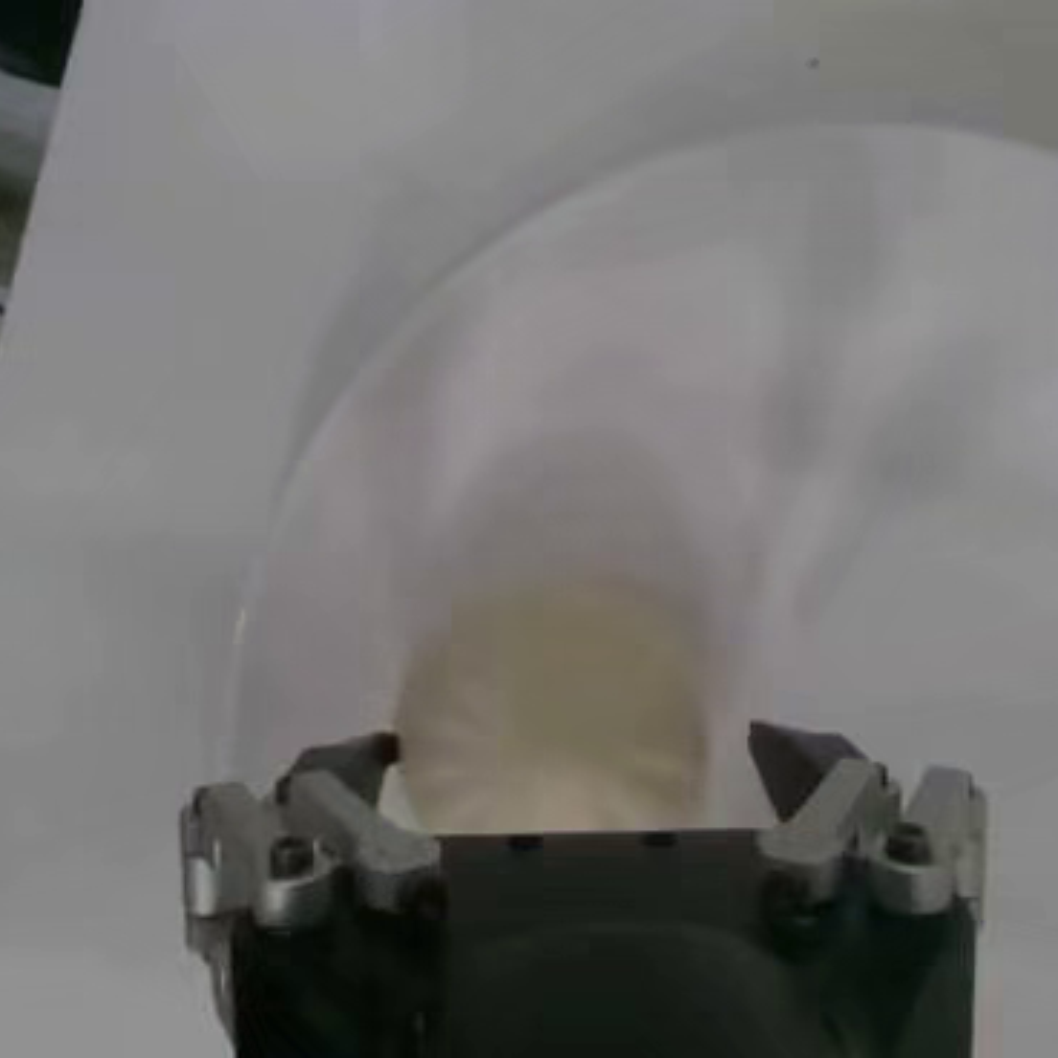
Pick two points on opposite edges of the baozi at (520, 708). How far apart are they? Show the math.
Real size ≈ 8.5 cm
Edges: (401, 708), (705, 708)
Apparent size = 705 − 401 = 304 px
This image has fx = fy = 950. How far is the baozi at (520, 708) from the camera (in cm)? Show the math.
Depth = focal length × real size / apparent size = 950 × 8.5 / 304 = 26.6 cm
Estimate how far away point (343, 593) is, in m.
0.245
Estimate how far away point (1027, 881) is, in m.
0.257
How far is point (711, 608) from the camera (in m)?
0.257
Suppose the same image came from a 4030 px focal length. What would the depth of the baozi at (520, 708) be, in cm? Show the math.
Depth = focal length × real size / apparent size = 4030 × 8.5 / 304 = 112.7 cm
